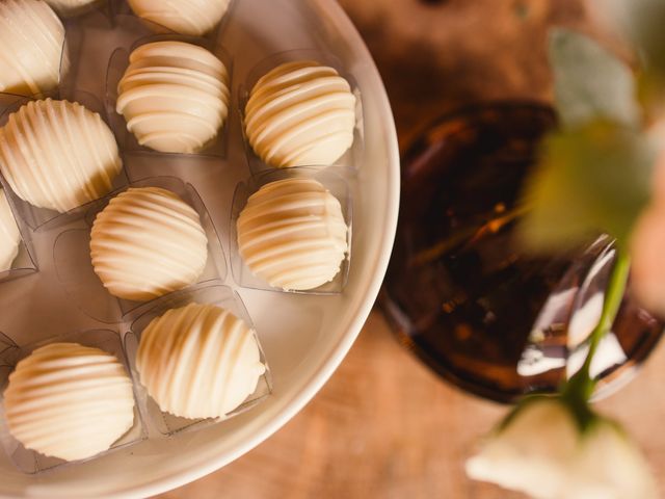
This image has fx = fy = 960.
(1) Tell me the width of the amber glass vase in the real world. In centimetres, please.
Solution: 8.5 cm wide.
(2) In this image, is the shell-shaped white chocolate truffle at [198, 361] narrower than 1 cm? Yes or no?
Solution: No
(3) From the flower stem at [602, 329], how far is the amber glass vase at [489, 268] (centimetres)?
Solution: About 7.9 cm apart.
(4) Can you tell me whether the shell-shaped white chocolate truffle at [198, 361] or the flower stem is closer to the camera?
Solution: That's the flower stem.
